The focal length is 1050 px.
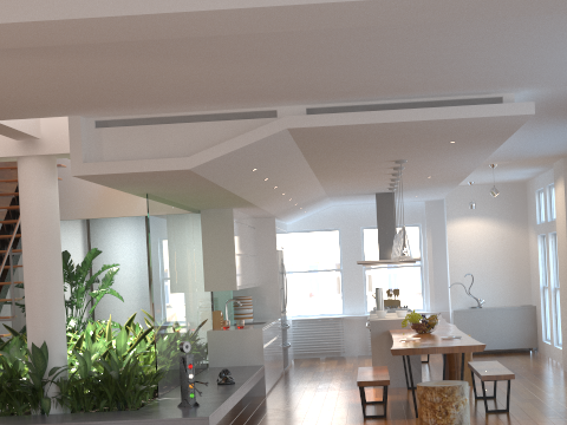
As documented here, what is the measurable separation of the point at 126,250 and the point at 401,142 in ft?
17.9

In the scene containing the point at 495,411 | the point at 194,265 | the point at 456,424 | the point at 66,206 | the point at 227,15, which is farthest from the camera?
the point at 66,206

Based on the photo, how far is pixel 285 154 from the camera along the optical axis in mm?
9017

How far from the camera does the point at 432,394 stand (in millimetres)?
9086

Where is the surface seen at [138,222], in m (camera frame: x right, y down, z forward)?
(-1.83, 0.13, 13.37)

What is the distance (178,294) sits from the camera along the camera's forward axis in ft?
36.0

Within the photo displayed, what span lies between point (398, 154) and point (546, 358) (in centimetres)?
660

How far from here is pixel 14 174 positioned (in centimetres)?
1316

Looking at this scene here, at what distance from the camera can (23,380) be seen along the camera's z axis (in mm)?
8825

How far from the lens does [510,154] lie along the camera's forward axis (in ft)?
39.9

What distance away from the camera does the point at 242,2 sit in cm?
460

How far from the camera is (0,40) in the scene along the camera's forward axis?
197 inches

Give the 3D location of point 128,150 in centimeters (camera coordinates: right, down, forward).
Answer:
(-116, -46, 795)

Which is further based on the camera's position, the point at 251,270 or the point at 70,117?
the point at 251,270

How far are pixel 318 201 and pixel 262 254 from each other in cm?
113

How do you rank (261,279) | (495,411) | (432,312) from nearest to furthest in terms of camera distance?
(495,411) < (261,279) < (432,312)

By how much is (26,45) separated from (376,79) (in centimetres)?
257

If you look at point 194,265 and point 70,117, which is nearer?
point 70,117

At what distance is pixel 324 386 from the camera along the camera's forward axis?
13.1m

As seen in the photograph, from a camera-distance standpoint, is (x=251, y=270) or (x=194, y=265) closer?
(x=194, y=265)

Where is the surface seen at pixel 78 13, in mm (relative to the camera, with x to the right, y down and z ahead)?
(-888, -860, 4659)

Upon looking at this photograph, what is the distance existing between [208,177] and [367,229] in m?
9.34

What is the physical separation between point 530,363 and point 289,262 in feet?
15.7
